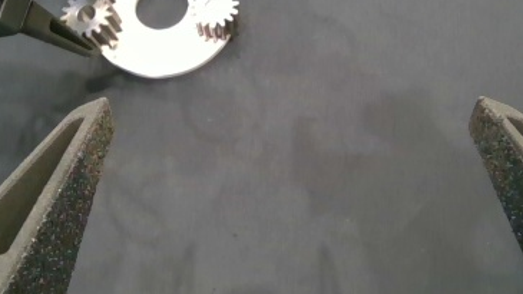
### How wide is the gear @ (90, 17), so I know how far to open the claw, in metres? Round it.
0.04 metres

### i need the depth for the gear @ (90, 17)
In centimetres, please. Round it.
39 centimetres

